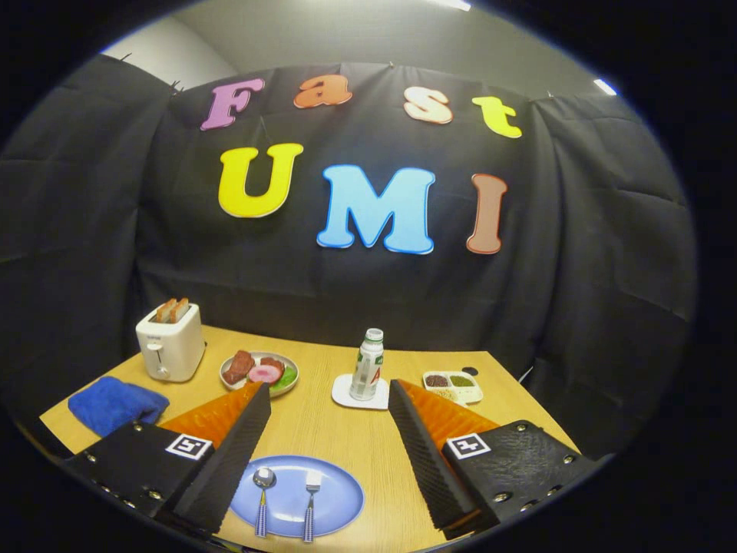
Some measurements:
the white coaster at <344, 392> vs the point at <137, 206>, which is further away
point at <137, 206>

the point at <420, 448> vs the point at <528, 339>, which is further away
point at <528, 339>

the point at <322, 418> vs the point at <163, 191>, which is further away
point at <163, 191>

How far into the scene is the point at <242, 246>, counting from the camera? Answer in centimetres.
67.1

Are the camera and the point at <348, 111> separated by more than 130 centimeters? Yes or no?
no

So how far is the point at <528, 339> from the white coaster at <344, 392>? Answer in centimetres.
75.2

